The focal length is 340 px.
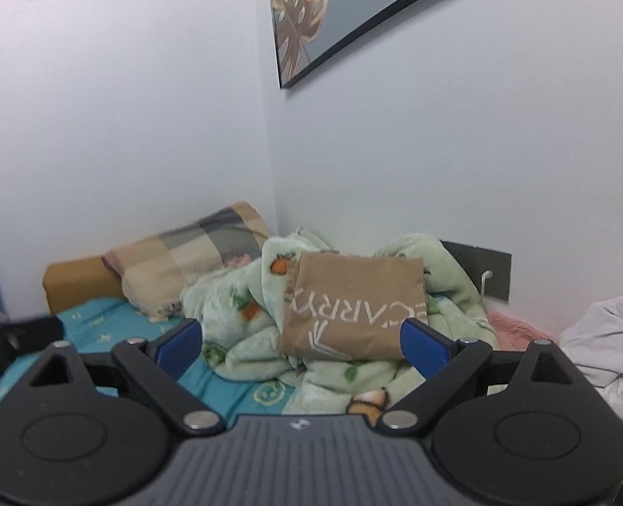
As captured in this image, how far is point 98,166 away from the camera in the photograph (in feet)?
3.972

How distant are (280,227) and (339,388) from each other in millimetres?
1173

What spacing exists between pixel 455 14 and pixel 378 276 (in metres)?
0.490

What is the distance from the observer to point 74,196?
118.4cm

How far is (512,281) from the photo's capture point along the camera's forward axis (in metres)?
0.494

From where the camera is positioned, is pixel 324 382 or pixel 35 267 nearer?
pixel 324 382

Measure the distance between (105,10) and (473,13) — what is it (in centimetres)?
160.0

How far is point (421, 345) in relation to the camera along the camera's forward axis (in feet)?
0.373

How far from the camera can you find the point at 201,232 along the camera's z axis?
4.200ft

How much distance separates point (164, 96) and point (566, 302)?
1.556 metres

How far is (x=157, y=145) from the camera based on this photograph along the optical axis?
4.285ft

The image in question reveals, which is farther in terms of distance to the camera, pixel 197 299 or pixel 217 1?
pixel 217 1

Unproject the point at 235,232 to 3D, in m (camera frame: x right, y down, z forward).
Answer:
(-0.299, -0.079, 1.311)

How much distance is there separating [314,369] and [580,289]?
0.411m

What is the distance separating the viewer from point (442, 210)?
62.9 cm

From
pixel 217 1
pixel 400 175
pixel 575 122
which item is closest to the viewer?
pixel 575 122

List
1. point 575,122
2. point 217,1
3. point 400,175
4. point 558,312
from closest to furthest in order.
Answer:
1. point 575,122
2. point 558,312
3. point 400,175
4. point 217,1

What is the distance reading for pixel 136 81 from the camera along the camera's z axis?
1.216m

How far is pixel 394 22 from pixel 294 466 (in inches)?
31.23

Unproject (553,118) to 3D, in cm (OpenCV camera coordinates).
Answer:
(34.7, -18.7, 36.2)

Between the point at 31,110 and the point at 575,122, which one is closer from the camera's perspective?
the point at 575,122

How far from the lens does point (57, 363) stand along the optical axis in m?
0.069

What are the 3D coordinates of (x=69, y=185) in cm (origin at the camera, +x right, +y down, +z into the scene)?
(-104.0, -28.4, 116.7)
